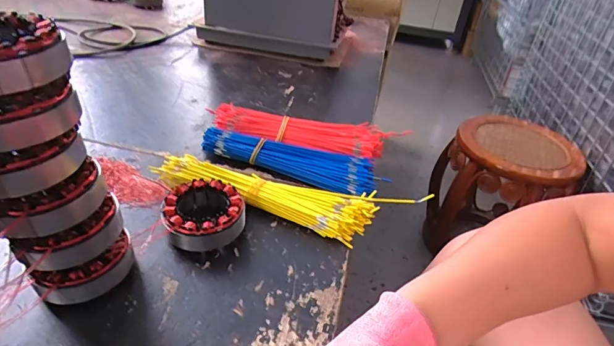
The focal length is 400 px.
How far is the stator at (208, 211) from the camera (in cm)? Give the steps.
Edges: (160, 215), (245, 215)
Physical size ~ 9.4 cm
Apparent size = 245 - 160 = 85 px
Distance from the camera = focal length * physical size / apparent size = 400 * 9.4 / 85 = 44.2 cm
